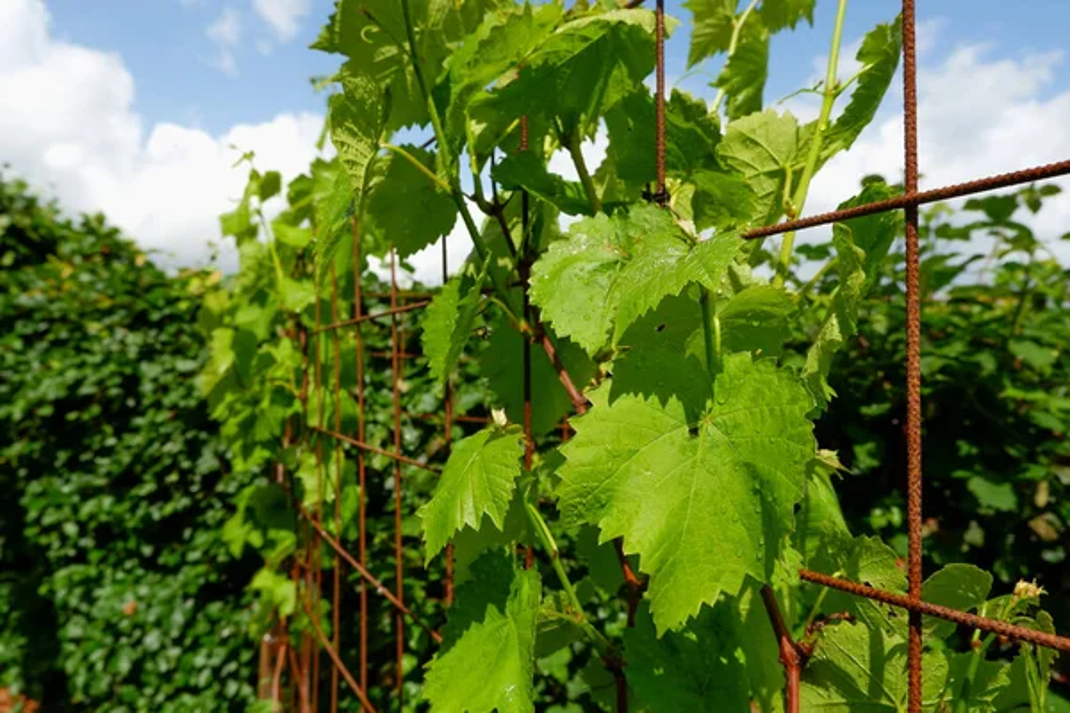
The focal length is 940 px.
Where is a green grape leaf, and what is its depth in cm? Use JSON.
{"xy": [694, 483], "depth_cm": 46.3}
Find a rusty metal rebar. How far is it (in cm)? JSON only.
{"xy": [361, 451], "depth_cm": 118.5}
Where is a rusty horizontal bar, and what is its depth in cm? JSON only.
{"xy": [938, 612], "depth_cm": 41.8}
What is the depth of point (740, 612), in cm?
54.4
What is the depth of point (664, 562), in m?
0.457
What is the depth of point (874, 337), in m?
1.503
